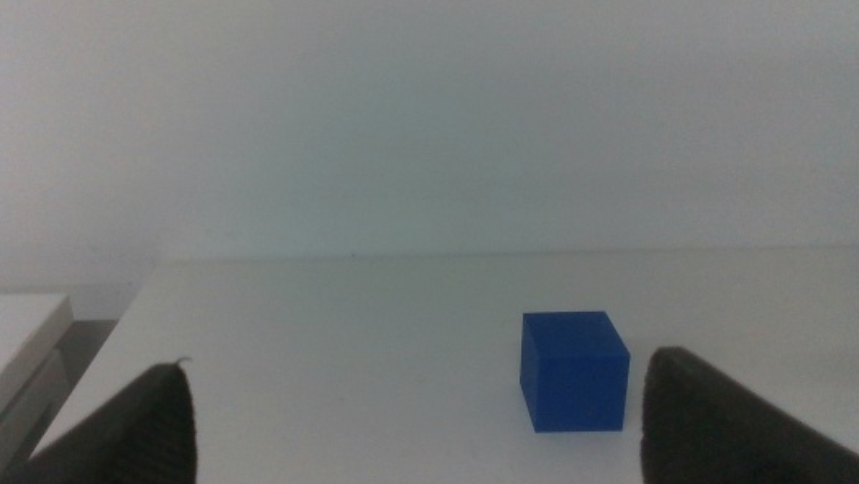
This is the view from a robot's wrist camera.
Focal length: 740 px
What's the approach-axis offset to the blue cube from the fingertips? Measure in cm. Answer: About 25.5 cm
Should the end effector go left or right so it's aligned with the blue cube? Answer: Right
